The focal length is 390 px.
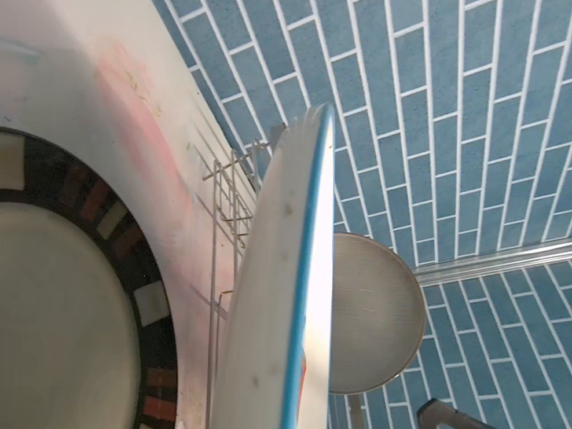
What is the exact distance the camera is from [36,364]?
0.188 metres

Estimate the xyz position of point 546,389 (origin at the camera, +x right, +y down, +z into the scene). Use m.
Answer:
(0.470, 0.304, 0.793)

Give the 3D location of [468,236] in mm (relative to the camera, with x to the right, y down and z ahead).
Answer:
(373, 47, 889)

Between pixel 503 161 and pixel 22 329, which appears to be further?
pixel 503 161

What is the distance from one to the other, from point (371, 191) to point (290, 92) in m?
0.264

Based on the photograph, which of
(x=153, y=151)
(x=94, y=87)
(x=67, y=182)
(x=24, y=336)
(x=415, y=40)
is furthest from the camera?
(x=415, y=40)

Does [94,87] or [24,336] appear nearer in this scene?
[24,336]

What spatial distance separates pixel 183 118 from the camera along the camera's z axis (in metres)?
0.455

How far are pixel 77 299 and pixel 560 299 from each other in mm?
942

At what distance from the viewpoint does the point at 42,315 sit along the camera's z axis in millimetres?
198

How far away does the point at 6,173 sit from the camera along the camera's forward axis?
17.9 cm

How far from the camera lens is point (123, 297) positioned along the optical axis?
0.847 feet

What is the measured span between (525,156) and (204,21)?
566mm

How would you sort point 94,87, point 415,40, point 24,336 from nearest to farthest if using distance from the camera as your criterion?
point 24,336 < point 94,87 < point 415,40

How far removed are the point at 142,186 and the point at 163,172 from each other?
0.046 m

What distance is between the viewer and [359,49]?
54.8 centimetres

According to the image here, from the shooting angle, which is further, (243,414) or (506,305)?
(506,305)

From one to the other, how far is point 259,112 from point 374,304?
0.310m

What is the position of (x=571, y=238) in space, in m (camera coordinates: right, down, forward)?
(0.579, 0.050, 0.913)

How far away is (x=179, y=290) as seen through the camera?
0.357 meters

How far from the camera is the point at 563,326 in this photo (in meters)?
0.845

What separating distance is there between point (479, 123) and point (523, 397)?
0.488 meters

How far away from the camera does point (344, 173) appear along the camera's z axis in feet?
2.363
